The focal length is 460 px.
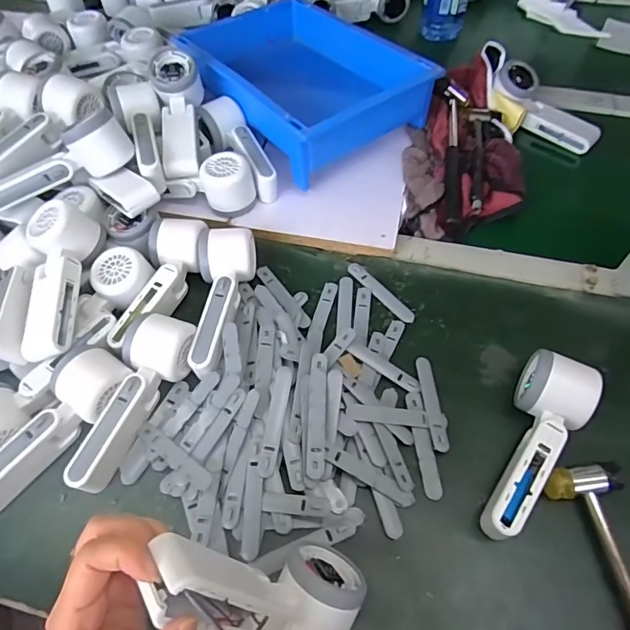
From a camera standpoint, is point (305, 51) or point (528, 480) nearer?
point (528, 480)

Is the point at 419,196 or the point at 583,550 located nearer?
the point at 583,550

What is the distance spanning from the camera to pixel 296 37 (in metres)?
0.72

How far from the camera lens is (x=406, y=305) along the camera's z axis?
504 mm

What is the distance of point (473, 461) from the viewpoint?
40.9 cm

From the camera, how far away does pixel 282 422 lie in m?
0.41

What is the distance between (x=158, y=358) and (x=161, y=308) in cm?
7.0

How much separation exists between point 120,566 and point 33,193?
424mm

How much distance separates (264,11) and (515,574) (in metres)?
0.76

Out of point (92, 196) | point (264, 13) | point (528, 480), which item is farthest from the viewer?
point (264, 13)

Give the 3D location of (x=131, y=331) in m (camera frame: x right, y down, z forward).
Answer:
(-0.172, 0.015, 0.435)

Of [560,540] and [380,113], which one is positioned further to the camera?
[380,113]

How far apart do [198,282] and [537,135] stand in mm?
526

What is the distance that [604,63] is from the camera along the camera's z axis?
86.2cm

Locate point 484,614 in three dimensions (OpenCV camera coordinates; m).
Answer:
(0.130, 0.229, 0.356)

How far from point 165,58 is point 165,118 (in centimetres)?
7.5

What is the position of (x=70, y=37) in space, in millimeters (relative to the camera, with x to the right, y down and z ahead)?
(-385, -437, 731)

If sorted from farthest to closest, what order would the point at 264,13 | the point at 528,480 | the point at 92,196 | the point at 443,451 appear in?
1. the point at 264,13
2. the point at 92,196
3. the point at 443,451
4. the point at 528,480

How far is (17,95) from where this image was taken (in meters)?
0.55

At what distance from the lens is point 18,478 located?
0.41m

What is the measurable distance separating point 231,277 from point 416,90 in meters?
0.32

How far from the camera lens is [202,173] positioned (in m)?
0.53

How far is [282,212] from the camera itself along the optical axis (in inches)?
22.04
